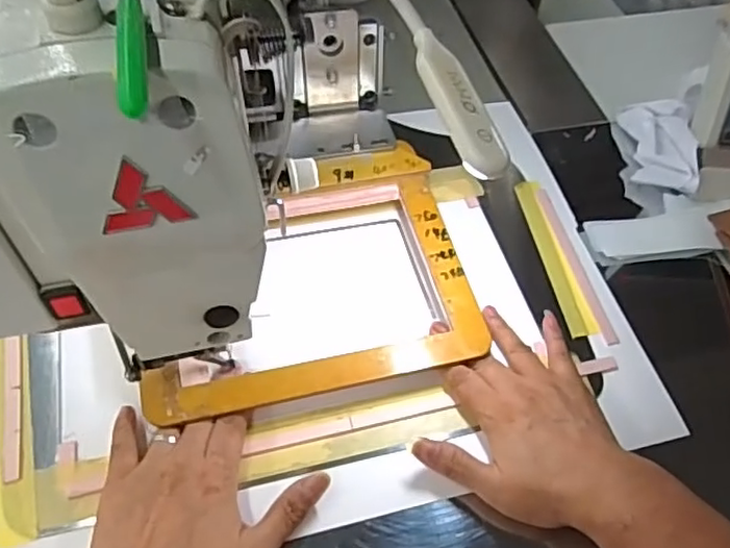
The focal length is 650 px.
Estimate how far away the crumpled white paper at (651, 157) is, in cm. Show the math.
Edges: (656, 101), (656, 215)
Actual size ≈ 10.8 cm
Apparent size = 215 - 101 = 114 px
Depth = focal length × actual size / apparent size = 650 × 10.8 / 114 = 61.6 cm
